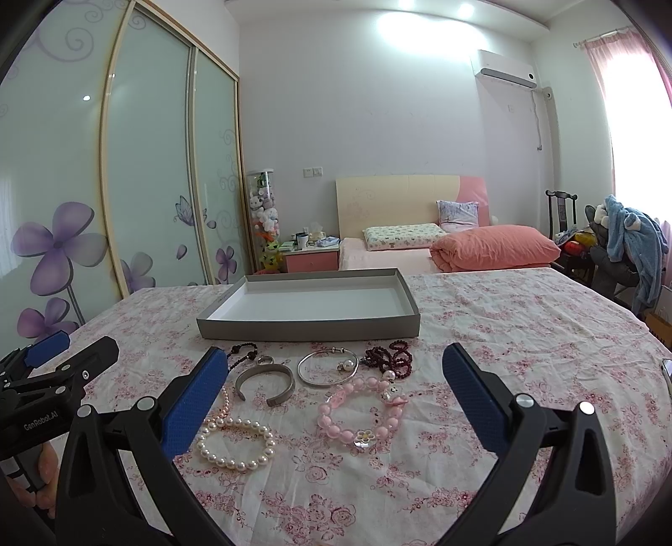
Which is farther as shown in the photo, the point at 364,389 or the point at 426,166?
the point at 426,166

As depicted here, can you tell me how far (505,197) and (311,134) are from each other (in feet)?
6.859

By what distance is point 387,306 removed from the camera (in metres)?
0.423

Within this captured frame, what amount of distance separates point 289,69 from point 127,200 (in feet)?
6.647

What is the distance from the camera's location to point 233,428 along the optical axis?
202 millimetres

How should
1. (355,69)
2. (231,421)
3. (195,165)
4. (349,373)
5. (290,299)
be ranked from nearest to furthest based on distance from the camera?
(231,421)
(349,373)
(290,299)
(195,165)
(355,69)

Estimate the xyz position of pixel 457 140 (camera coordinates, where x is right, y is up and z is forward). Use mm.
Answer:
(1199, 1303, 2103)

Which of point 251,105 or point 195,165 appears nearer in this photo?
point 195,165

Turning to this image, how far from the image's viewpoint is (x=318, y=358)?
31.1 centimetres

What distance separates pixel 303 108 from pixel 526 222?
264.3 centimetres

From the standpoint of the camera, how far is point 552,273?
48.2 centimetres

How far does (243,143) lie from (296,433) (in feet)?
8.474

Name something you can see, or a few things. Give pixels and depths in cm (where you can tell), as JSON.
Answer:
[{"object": "thin silver bangle", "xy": [328, 368]}, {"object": "shallow grey tray", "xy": [309, 330], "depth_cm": 33.7}, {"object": "bed", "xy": [397, 261], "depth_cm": 165.7}, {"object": "sliding wardrobe", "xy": [126, 189], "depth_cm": 88.8}, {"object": "silver cuff", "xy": [265, 382], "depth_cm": 26.9}]

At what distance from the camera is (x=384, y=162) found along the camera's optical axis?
2222mm

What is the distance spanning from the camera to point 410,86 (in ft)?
6.438

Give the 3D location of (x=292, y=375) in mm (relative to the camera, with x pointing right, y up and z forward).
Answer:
(-48, -114, 269)

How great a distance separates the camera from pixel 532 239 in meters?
1.112

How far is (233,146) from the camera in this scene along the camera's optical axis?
2.057 meters
